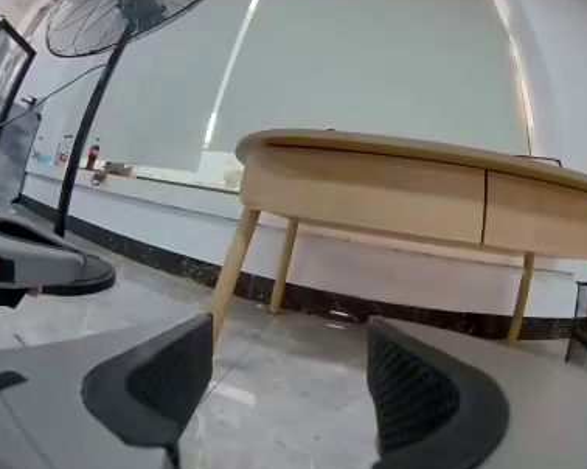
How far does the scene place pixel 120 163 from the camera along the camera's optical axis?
4.200 ft

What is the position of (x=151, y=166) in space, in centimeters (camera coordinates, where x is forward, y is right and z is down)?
(123.0, -85.2, -38.4)

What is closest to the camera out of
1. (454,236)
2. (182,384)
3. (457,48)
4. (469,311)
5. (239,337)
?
(182,384)

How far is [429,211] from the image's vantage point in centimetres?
32.1

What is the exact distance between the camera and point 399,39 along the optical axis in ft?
3.251

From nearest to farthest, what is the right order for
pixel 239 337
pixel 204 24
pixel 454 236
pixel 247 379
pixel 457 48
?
pixel 454 236, pixel 247 379, pixel 239 337, pixel 457 48, pixel 204 24

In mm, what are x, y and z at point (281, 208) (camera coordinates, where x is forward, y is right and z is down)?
(373, -19, -41)

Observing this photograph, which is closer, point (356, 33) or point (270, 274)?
point (270, 274)

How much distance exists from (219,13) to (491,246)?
6.615ft

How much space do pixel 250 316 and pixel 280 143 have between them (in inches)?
21.81

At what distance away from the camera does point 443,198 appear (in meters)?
0.316

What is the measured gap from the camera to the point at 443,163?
31.5 centimetres

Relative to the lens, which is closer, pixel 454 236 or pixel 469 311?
pixel 454 236

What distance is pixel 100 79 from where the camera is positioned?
56.0cm

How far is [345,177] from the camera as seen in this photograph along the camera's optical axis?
1.150 feet

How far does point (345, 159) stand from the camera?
0.351 meters

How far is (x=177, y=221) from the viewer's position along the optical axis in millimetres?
954

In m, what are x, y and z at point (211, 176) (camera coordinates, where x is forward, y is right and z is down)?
(1.180, -0.436, -0.304)

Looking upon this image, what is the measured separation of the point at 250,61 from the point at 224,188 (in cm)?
78.2

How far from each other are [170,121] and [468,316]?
5.803ft

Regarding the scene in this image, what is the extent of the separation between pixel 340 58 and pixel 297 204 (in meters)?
1.157

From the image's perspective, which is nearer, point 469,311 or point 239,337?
point 239,337

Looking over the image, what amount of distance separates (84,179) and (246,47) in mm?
1281
